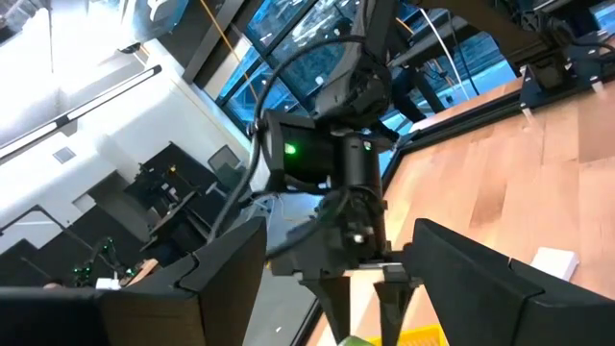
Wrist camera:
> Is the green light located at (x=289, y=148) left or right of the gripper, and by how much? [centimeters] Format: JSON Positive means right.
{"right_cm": -2.8}
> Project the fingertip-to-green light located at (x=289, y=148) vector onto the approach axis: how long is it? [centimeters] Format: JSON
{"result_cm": 15.7}
